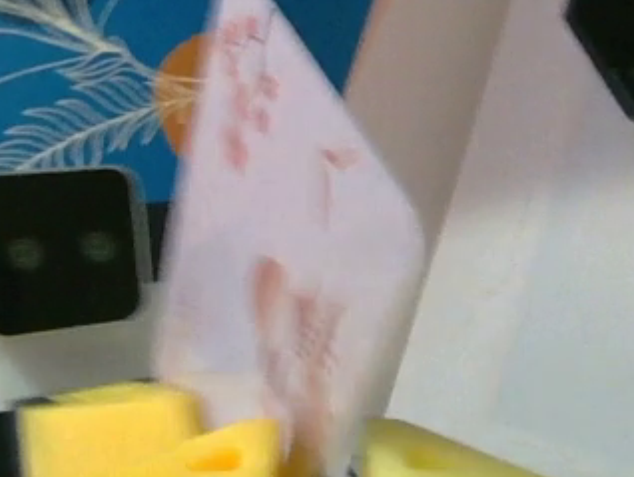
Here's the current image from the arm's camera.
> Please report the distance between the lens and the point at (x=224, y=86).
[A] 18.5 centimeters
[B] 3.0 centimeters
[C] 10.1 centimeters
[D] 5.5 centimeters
[C] 10.1 centimeters
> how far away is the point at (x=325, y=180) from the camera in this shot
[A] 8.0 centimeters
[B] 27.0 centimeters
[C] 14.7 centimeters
[A] 8.0 centimeters
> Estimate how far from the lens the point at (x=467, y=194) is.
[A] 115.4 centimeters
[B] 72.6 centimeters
[B] 72.6 centimeters
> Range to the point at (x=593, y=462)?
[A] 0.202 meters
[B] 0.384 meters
[B] 0.384 meters
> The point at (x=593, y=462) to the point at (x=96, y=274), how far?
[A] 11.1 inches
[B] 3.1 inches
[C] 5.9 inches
[A] 11.1 inches
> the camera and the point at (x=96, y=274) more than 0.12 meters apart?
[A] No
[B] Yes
[B] Yes
